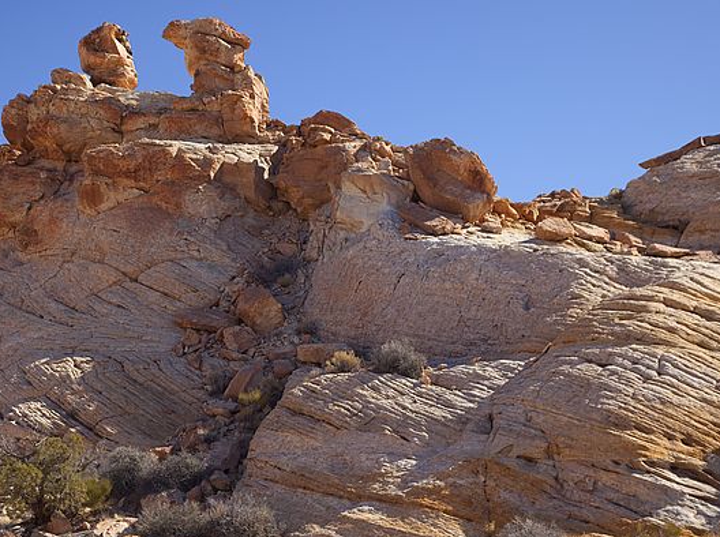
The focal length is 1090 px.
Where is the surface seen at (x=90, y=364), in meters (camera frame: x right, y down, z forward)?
(-5.75, 2.04, 22.80)

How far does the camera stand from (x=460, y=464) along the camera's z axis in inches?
679

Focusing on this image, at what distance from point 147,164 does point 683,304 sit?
1362 centimetres

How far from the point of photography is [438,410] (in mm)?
18756

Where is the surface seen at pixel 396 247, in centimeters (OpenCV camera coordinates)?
(77, -45, 2367)

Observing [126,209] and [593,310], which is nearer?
[593,310]

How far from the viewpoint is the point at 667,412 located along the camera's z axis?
57.8 feet

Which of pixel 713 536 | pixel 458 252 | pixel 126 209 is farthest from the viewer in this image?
pixel 126 209

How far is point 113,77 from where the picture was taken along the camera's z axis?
3159cm

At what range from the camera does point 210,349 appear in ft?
76.8

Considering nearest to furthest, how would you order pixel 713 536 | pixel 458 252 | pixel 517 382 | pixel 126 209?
pixel 713 536
pixel 517 382
pixel 458 252
pixel 126 209

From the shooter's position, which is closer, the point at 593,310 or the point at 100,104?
the point at 593,310

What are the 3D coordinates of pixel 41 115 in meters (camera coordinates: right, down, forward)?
(-8.58, -4.15, 29.04)

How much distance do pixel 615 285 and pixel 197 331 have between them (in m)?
9.03

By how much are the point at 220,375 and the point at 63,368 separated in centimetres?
341

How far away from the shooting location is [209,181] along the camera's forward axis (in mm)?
27307

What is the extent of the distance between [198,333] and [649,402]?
1034 centimetres

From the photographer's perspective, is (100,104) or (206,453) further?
(100,104)

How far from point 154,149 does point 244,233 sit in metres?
3.14

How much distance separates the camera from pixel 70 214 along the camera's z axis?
27262 millimetres

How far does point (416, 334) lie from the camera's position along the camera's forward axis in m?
21.7

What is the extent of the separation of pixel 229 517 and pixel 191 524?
0.63 metres

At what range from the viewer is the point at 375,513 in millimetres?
16571
